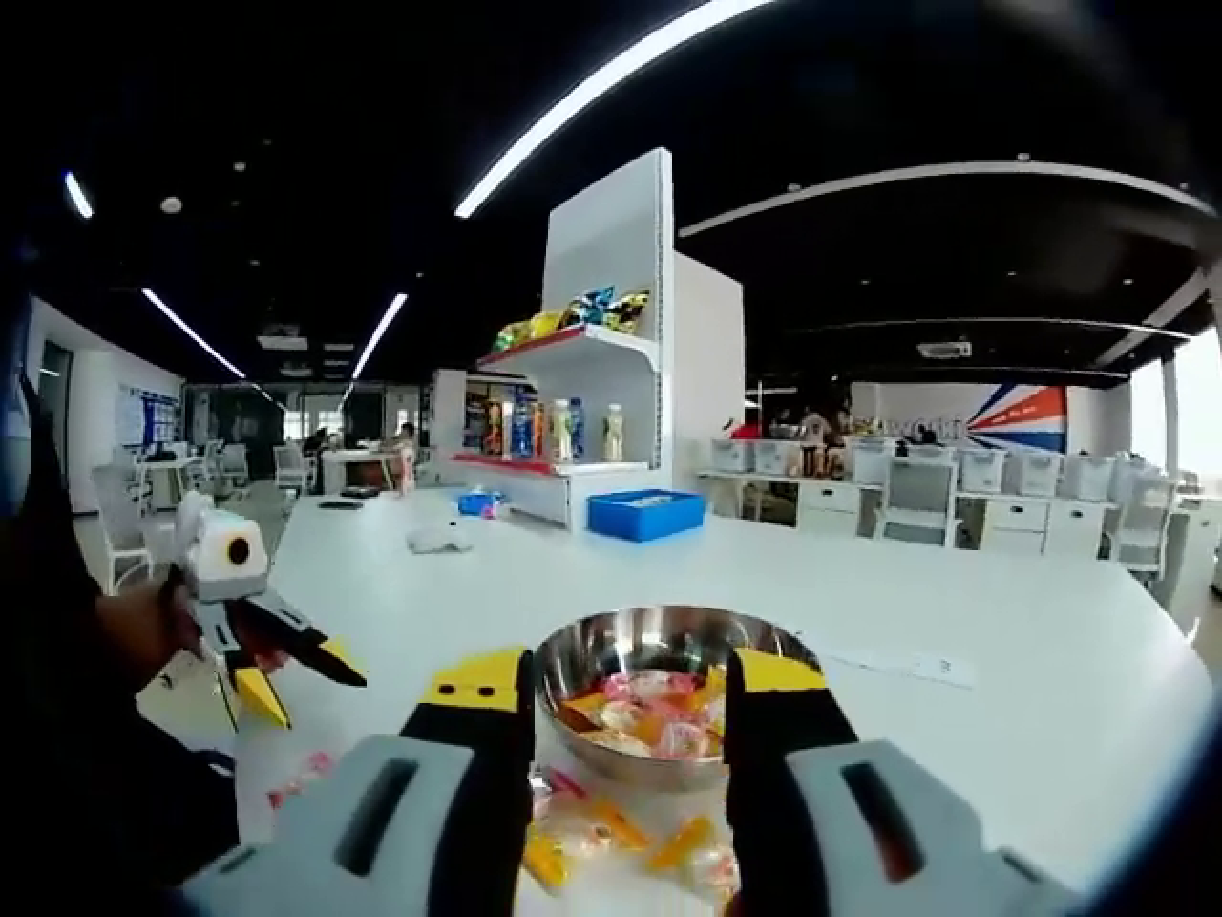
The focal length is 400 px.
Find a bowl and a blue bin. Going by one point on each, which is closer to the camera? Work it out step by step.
Bowl: pixel (680, 639), depth: about 33.3 cm
Blue bin: pixel (613, 514), depth: about 96.7 cm
Comparison: 33.3 < 96.7
Closer to the camera: bowl
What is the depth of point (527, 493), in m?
1.14
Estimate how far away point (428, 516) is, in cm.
110.4
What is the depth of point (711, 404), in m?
3.25
